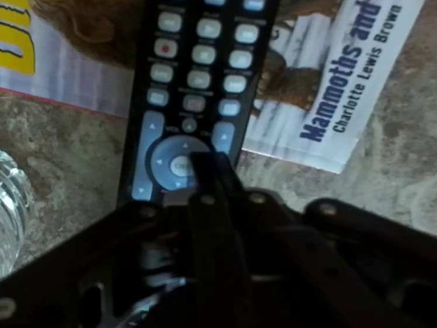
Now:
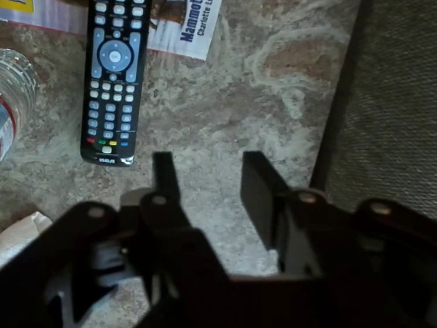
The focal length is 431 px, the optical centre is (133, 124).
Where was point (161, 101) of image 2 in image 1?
hidden
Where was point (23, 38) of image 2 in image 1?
[12, 125]
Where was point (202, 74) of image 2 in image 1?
hidden
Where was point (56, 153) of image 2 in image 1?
hidden
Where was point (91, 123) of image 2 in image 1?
hidden
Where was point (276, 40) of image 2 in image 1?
out of view
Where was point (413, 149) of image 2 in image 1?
out of view
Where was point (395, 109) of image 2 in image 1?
out of view
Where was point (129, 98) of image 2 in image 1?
hidden
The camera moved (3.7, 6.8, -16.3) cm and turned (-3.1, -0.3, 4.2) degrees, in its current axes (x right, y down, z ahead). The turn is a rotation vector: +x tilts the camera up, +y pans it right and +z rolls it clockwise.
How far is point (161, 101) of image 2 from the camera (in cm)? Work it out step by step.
Same point in image 1: hidden, so can't triangulate
Estimated depth ≈ 39.2 cm
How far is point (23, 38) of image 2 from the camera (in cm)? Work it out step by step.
Same point in image 1: (12, 125)
Lens distortion: small
Corrected for the turn = (12, 125) rotated by (3.1, 0.3, -4.2) degrees = (14, 110)
Parallax in y = 110 − 38 = 72 px
Pixels from centre = 110 − 124 = -14 px
Depth = (focal length × move down − pixels from centre × move ahead) ÷ parallax = (431 × 6.8 − (-14) × (-16.3)) ÷ 72 = (2930.8 − 228.2) ÷ 72 = 2702.6 ÷ 72 = 37.5 cm
